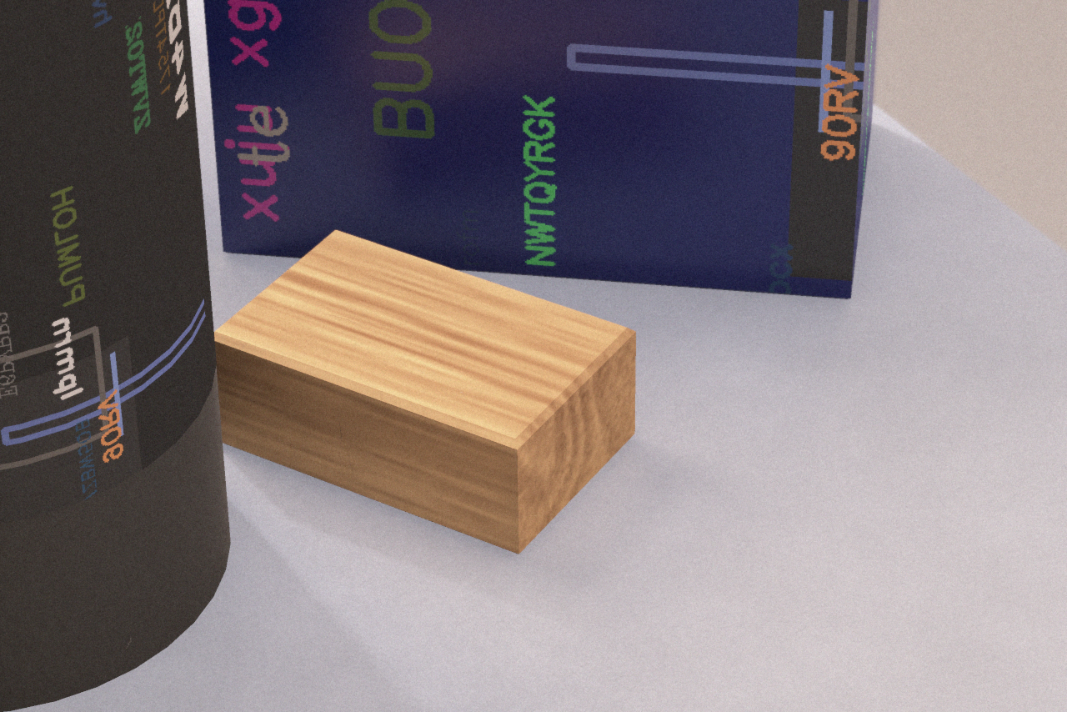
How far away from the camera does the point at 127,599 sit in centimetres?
54.7

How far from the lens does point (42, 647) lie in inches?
21.35

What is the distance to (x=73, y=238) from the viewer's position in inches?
19.79

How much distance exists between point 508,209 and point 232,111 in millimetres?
58

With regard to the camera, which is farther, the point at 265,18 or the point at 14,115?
the point at 265,18

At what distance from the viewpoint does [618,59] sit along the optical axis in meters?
0.62

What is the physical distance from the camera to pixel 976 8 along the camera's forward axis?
2.59 m

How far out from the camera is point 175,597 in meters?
0.56

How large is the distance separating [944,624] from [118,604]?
0.14 m

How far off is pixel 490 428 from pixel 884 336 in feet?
0.34

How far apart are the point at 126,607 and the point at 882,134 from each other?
0.745 ft

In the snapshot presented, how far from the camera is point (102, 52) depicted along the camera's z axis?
491mm

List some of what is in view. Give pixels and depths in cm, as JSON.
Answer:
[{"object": "block", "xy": [426, 388], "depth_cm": 57.9}]

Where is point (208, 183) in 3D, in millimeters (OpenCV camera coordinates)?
(-69, -37, 684)

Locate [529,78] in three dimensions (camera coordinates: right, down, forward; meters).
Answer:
(-0.001, -0.054, 0.626)

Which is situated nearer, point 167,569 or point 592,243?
point 167,569

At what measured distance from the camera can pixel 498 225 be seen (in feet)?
2.12
